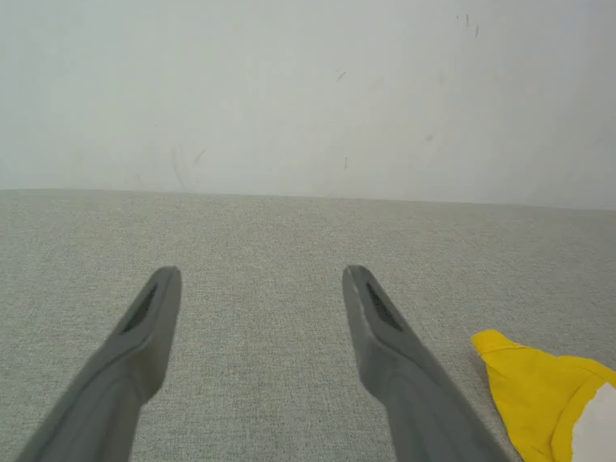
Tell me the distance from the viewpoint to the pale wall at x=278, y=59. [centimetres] About 54.5 centimetres
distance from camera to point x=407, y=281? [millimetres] About 329 millimetres
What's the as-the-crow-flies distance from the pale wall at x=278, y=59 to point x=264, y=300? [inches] About 15.1 inches
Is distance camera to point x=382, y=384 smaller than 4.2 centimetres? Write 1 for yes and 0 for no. 0
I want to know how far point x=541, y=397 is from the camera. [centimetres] About 23.1 centimetres
